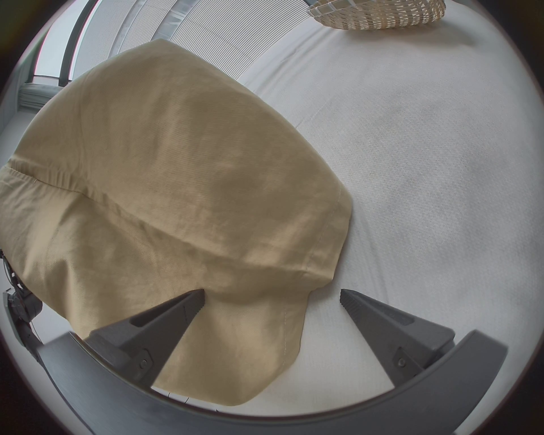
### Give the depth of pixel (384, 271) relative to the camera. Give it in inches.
The camera sees pixel (384, 271) at a depth of 2.9in.

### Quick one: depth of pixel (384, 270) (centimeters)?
Relative to the camera, pixel (384, 270) sits at a depth of 7.4cm.

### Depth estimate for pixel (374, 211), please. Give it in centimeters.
The camera is separated from pixel (374, 211) by 8.6cm.

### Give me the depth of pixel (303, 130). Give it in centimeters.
The camera sees pixel (303, 130) at a depth of 15.0cm.

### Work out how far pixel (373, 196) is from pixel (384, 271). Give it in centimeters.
The actual distance between pixel (373, 196) and pixel (384, 271) is close to 5.0cm.

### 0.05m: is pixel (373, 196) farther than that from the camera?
yes

